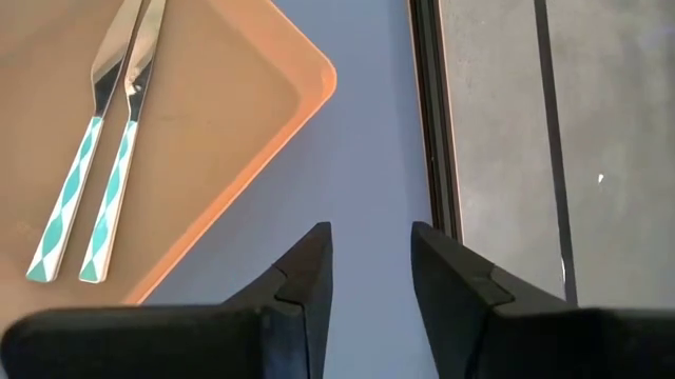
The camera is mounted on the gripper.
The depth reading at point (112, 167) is 10 inches.
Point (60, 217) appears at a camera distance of 9 inches.
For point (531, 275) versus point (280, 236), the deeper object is point (531, 275).
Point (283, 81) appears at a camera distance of 12 inches.
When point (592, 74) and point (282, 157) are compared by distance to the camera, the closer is point (282, 157).
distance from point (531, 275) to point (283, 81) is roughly 64 inches
